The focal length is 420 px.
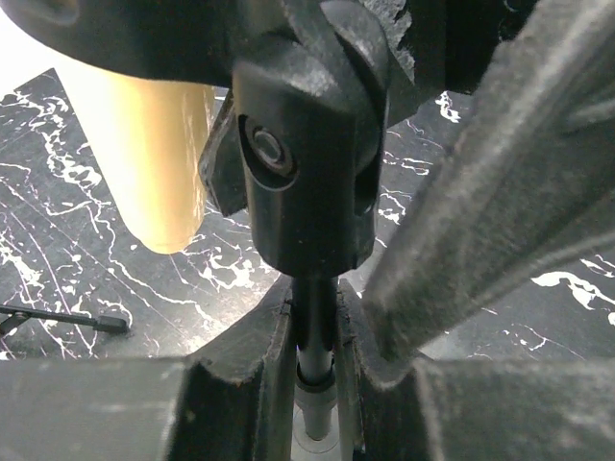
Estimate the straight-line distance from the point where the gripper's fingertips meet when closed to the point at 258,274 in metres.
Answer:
0.205

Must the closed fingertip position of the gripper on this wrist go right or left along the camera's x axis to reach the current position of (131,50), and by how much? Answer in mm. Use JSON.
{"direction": "left", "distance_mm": 31}

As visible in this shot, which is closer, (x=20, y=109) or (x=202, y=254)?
(x=202, y=254)

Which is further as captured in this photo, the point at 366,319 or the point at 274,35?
the point at 366,319

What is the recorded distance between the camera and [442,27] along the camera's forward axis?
10.7 centimetres

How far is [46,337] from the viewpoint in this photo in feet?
1.067

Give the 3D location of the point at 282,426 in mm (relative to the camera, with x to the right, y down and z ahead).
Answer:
(-5, 40, 83)

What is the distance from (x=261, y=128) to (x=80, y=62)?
3.6 centimetres

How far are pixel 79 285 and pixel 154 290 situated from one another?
2.53 inches

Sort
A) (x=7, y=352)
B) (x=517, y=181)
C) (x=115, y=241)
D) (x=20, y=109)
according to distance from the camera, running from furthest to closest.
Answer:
(x=20, y=109) > (x=115, y=241) > (x=7, y=352) > (x=517, y=181)

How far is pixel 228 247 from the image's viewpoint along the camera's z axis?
0.365m

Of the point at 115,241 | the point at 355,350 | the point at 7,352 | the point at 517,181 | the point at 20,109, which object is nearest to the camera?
the point at 517,181

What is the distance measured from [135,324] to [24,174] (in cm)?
21.8

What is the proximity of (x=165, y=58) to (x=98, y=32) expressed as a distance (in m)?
0.010

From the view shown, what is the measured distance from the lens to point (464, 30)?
0.352 ft

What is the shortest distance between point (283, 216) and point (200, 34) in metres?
0.034

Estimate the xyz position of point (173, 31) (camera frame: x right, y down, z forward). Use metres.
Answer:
(-0.021, -0.032, 0.067)

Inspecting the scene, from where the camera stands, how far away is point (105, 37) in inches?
2.59

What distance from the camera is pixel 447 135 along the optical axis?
1.419 feet

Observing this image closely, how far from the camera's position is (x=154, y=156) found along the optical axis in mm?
102

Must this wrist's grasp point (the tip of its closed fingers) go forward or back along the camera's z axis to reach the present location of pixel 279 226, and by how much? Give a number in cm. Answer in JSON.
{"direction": "back", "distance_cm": 6.7}

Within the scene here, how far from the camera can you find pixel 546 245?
2.42 inches

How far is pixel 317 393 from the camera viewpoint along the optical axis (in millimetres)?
126

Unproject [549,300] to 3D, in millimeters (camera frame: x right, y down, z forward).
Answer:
(195, 56, 326)

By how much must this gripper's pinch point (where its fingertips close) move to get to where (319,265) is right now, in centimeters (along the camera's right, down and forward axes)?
(0.0, -1.2, -6.1)

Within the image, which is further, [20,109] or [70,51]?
[20,109]

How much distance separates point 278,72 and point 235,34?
1.1 centimetres
